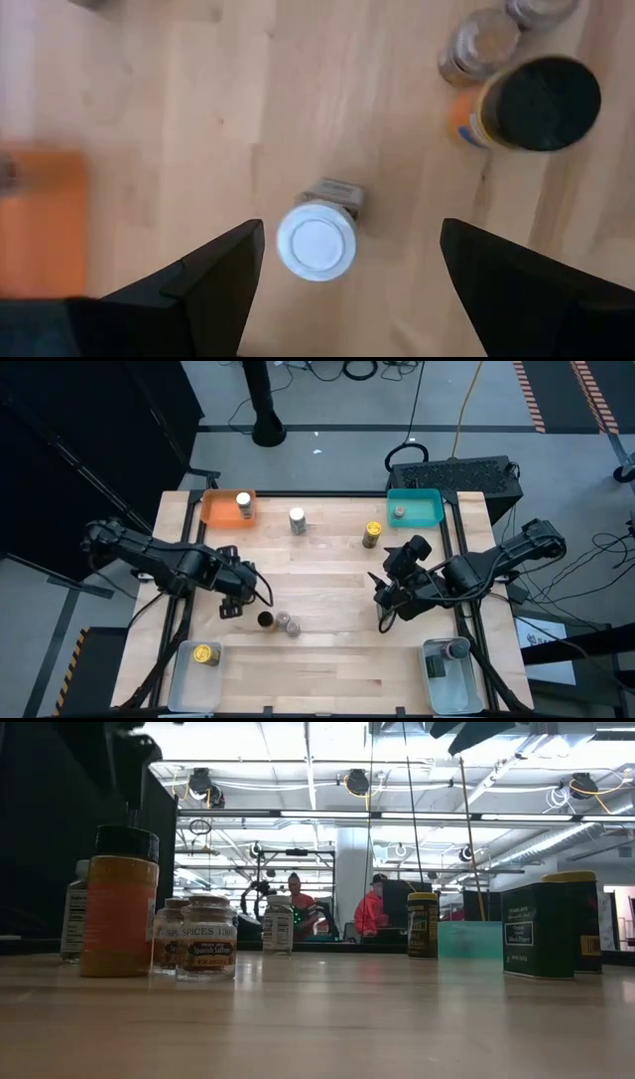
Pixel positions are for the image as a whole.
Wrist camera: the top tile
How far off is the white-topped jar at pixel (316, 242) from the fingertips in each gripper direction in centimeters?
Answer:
left 1.3 cm; down 3.6 cm; forward 5.8 cm
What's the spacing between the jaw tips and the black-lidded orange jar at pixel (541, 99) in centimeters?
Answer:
11.4 cm
